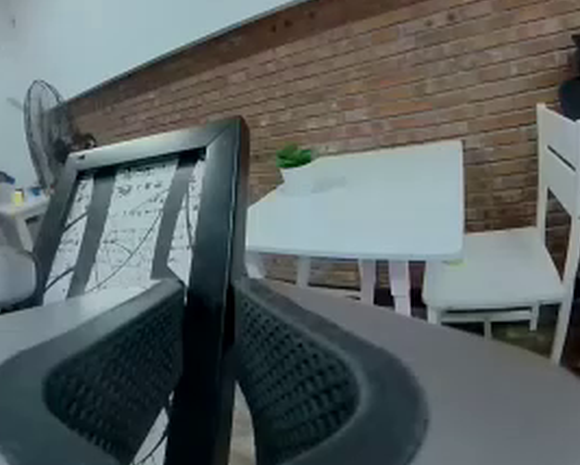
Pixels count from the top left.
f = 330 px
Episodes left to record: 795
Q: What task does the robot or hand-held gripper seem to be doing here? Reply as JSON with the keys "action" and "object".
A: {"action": "holding", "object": "black frame"}
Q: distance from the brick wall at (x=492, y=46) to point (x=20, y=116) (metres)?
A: Point (x=20, y=116) lies at a distance from the brick wall at (x=492, y=46) of about 3.38 meters.
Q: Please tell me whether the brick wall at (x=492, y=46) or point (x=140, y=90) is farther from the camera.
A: Of the brick wall at (x=492, y=46) and point (x=140, y=90), the one farther from the camera is point (x=140, y=90).
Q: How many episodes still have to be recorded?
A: 795 episodes
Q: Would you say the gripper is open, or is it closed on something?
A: The gripper is closed on the edge of something.
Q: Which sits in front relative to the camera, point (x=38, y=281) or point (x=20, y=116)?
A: Of point (x=38, y=281) and point (x=20, y=116), the shallower in depth is point (x=38, y=281).
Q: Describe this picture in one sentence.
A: A gripper with dark textured fingers holds a black frame with handwriting on white showing through it, in a room with a white table, a white chair, a small green plant and a brick wall.
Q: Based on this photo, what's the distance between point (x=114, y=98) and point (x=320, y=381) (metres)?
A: Point (x=114, y=98) and point (x=320, y=381) are 2.36 meters apart.
